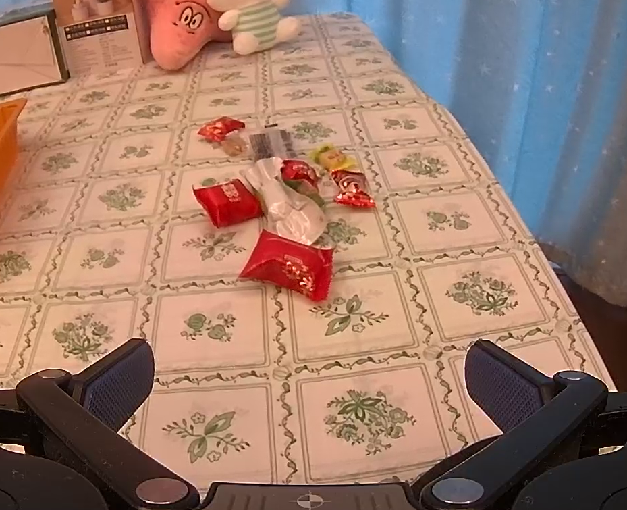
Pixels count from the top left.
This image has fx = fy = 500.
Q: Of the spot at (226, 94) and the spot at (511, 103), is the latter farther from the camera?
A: yes
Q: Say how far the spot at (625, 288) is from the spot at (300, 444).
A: 128.3cm
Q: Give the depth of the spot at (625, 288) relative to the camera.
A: 122.5cm
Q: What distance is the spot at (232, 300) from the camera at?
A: 38.4cm
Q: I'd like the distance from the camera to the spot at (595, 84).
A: 98.5cm
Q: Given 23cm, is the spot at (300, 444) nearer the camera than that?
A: no
